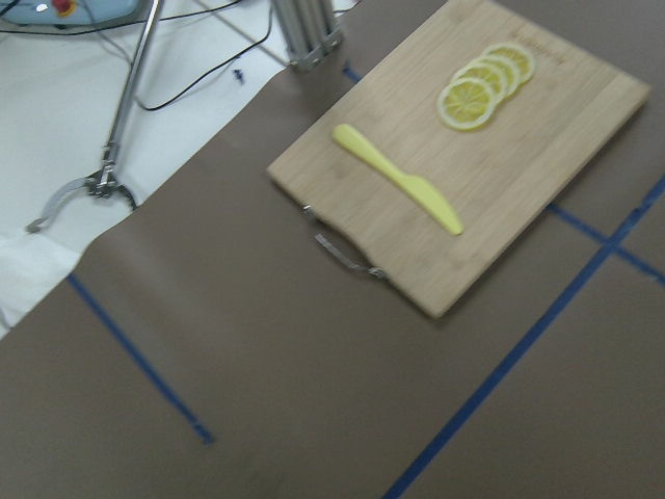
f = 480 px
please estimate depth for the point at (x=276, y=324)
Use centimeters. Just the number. 47.6
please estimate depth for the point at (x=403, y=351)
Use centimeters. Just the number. 44.8
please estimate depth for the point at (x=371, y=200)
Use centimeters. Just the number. 50.3
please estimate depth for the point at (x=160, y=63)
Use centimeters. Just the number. 71.8
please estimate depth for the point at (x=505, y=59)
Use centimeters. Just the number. 53.2
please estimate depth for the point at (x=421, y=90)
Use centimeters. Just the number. 53.3
